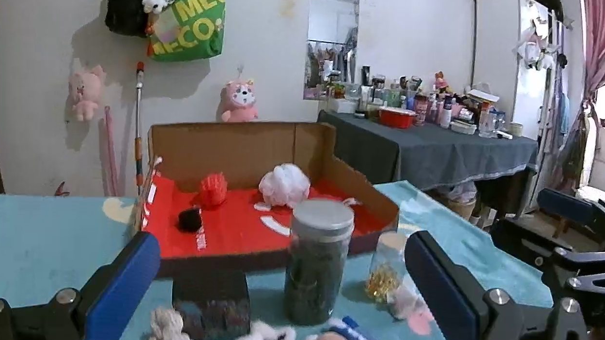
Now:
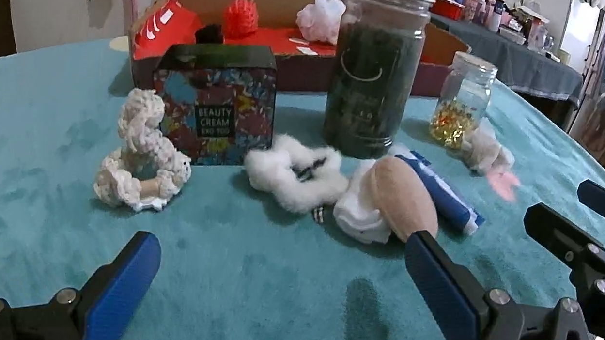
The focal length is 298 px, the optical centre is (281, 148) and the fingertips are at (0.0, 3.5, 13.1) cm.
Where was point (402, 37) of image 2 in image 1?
[331, 255]
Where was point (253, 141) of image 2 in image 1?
[238, 328]
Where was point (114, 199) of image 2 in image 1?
out of view
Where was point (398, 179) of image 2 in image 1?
out of view
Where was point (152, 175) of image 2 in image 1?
out of view
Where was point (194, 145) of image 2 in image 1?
[201, 332]
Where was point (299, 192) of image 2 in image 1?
out of view
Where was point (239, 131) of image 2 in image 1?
[229, 325]
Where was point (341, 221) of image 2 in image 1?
out of view
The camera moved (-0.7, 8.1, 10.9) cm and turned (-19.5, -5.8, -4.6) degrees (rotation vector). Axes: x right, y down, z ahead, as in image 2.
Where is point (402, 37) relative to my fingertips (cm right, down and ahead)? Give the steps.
In image 1: (331, 255)
Lens distortion: too large to triangulate
Estimated depth ≈ 15.5 cm
Right of the camera ≈ 7.0 cm
Down from the camera ≈ -6.5 cm
Offset = (right, down, depth) - fingertips = (7.0, -6.5, 15.5) - (0.0, 3.5, 13.1) = (7.0, -10.0, 2.4) cm
Would closing now pinch that exact spot? no
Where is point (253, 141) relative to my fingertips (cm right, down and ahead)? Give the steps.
In image 1: (238, 328)
Lens distortion: too large to triangulate
Estimated depth ≈ 17.7 cm
Right of the camera = (x - centre x) · depth / focal length = (253 - 281) · 17.7 / 298 = -1.7 cm
Down from the camera = (y - centre y) · depth / focal length = (141 - 148) · 17.7 / 298 = -0.4 cm
Offset = (right, down, depth) - fingertips = (-1.7, -0.4, 17.7) - (0.0, 3.5, 13.1) = (-1.7, -3.9, 4.6) cm
Would closing now pinch that exact spot? no
